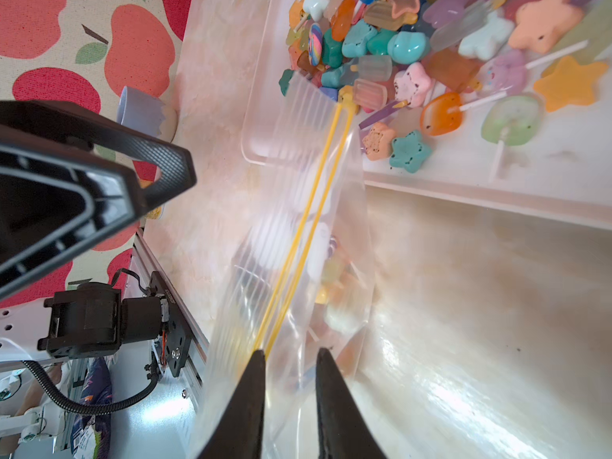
### State the lateral offset of the blue sweet near (409,154) with respect to the gripper tips. Report lengths in meters.
0.071 meters to the right.

### In this picture, the white tray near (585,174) is left of the gripper or right?
Right.

### If the hand keeps moving straight where it points, how far until the fingertips are level with the white tray? Report lengths in meters.
~0.045 meters.

